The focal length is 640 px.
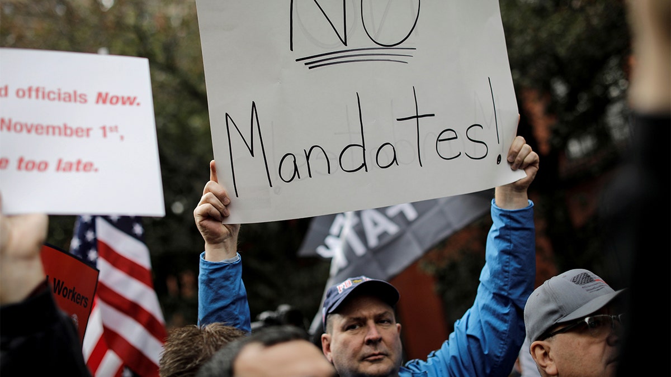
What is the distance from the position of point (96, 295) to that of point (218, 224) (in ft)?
8.85

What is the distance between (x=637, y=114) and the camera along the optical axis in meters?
0.92

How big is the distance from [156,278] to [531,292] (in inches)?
432

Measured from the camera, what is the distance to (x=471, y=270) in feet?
37.7

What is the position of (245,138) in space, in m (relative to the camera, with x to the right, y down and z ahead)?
(-0.32, -0.18, 2.27)

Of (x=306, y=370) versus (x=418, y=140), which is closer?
(x=306, y=370)

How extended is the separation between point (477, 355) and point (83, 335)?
1.63 meters

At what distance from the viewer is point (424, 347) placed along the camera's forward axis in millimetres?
14109

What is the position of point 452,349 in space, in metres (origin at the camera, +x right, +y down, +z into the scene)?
(0.49, 0.67, 2.70)

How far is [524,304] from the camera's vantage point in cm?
258

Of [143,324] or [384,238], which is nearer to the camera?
[143,324]

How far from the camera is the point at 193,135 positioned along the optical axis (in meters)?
13.1

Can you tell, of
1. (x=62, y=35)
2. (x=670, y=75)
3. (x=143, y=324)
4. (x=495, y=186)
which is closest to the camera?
(x=670, y=75)

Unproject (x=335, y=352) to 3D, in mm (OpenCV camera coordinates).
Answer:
(1, 705, 2766)

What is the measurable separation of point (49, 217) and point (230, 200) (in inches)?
363

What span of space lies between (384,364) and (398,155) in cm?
89

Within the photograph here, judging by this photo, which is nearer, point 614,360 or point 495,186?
point 614,360

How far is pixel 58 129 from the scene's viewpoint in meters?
2.83

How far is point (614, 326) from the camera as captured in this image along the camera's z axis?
2.20m

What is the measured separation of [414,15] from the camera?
8.16 feet

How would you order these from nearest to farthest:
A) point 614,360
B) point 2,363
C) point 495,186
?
point 2,363 → point 614,360 → point 495,186

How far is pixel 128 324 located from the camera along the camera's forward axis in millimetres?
4602

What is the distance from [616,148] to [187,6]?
8.35 meters
